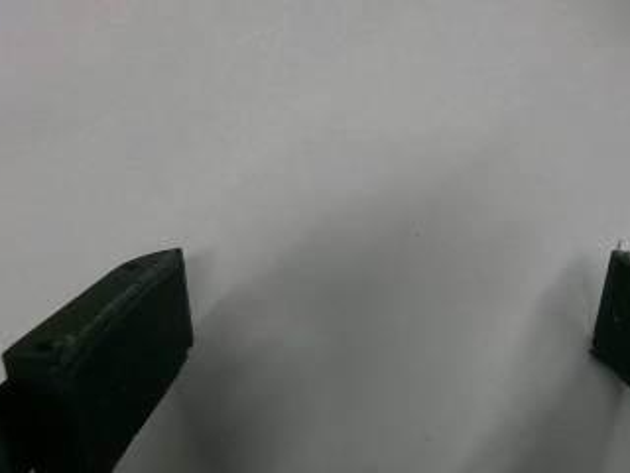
Depth to point 463,251, please. I need it in cm.
Around 10.8 cm
I need the depth offset of point 103,107 relative to point 270,406, please. I need it in cm.
Around 4.3 cm
Give me the range from the camera to point 215,140. I need it in cm.
Around 13.0 cm
quick check: point 152,308 or point 251,95 closer to cam?
Point 152,308
How far is point 402,278 from me, looking through this camera? I need it in cm.
Around 10.6 cm
How far from point 463,251 is point 103,107? I need it in cm.
Around 11.8 cm
distance from point 215,140 to point 402,278? I need it in cm.
Around 6.9 cm
